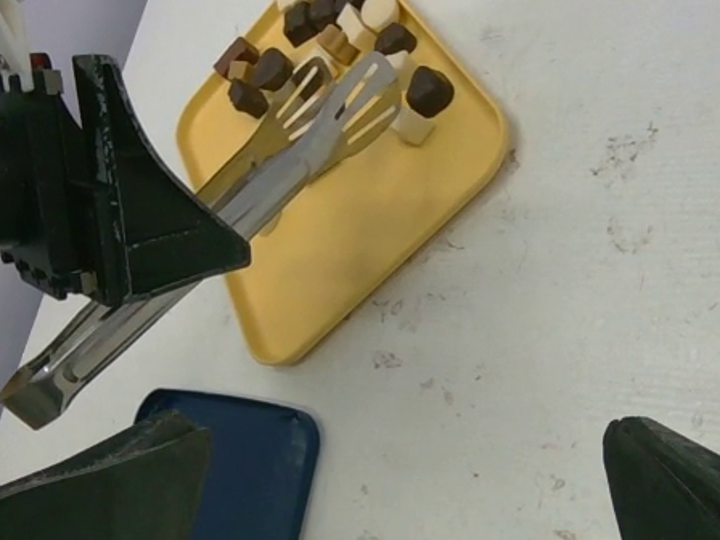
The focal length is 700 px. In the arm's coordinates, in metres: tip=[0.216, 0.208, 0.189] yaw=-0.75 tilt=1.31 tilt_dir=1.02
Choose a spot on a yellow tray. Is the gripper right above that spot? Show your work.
Yellow tray: at (376, 208)
Going straight down, the gripper lands at: (673, 514)
Offset right in the picture ≈ -0.160 m
Offset up in the picture ≈ 0.204 m
Picture right, in the arm's axes = (cos(yaw), sin(yaw)) = (cos(-0.75), sin(-0.75)) = (0.732, -0.682)
Picture up, in the arm's axes = (-sin(yaw), cos(yaw)) = (0.682, 0.732)
Move = offset right × picture right + offset up × picture up = -0.160 × (0.732, -0.682) + 0.204 × (0.682, 0.732) = (0.022, 0.258) m
Target = tip + move = (0.216, 0.208) + (0.022, 0.258) = (0.238, 0.466) m
Distance to move = √(0.022² + 0.258²) = 0.259 m
Lined up (within 0.02 m)? 0.259 ≥ 0.02, so no
